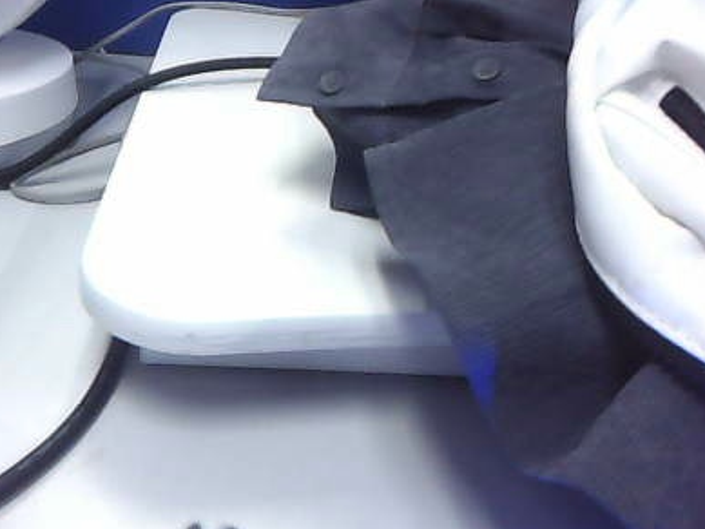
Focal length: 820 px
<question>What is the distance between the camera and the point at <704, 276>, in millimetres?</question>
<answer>225</answer>
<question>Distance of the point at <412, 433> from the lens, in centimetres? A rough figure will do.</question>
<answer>34</answer>
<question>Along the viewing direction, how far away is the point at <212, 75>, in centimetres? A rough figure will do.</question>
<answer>51</answer>
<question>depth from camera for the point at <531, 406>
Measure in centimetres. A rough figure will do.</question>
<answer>24</answer>
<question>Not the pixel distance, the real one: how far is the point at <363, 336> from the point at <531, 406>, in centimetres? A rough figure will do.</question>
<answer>8</answer>
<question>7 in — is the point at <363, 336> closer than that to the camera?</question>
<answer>nope</answer>
